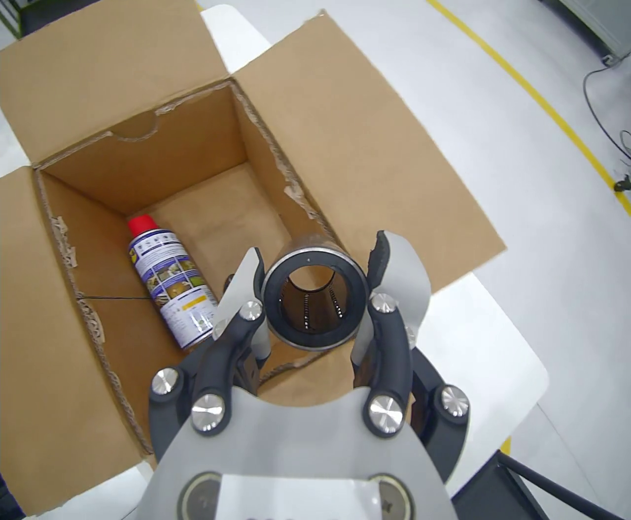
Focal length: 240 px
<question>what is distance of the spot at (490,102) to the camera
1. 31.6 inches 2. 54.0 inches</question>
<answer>2</answer>
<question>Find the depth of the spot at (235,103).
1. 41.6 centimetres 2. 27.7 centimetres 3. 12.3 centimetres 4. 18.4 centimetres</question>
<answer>2</answer>
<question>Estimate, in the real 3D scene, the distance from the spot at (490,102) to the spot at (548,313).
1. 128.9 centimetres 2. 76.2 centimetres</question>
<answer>1</answer>
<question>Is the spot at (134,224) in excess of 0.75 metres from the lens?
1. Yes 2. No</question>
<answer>2</answer>
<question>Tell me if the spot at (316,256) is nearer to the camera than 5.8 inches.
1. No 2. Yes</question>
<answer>2</answer>
